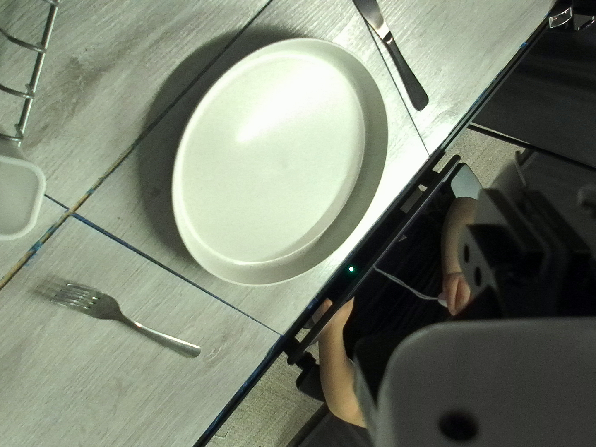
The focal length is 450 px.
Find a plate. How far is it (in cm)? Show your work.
Pixel: (282, 152)
Endpoints: (202, 265), (357, 58)
Apparent size = √((357 - 202)² + (265 - 58)²) = 259 px
Real size ≈ 24.9 cm
Distance from the camera = focal length · real size / apparent size = 450 · 24.9 / 259 = 43.3 cm
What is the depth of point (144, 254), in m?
0.403
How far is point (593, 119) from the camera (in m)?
1.303
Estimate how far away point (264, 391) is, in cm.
221.1
